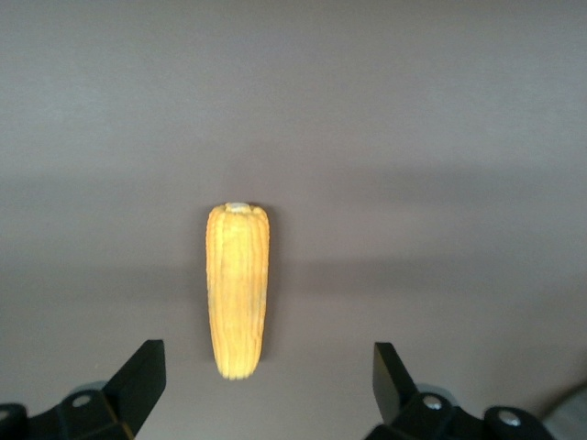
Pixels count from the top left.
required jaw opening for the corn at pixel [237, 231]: 46 millimetres.
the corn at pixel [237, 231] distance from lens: 272 millimetres.
